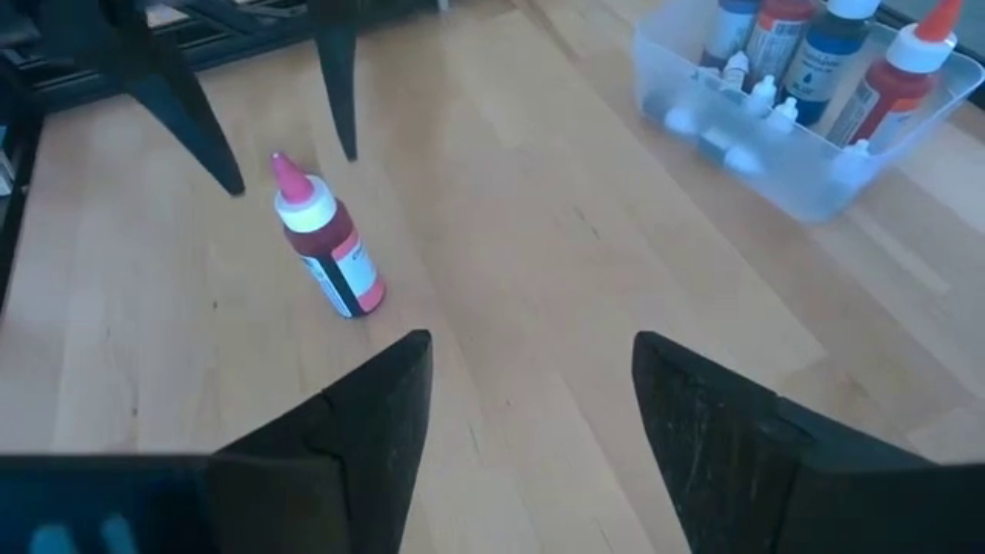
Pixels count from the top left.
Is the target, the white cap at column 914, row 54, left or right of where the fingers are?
right
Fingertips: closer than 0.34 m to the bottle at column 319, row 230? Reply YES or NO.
YES
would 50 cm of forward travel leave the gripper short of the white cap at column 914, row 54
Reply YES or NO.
NO
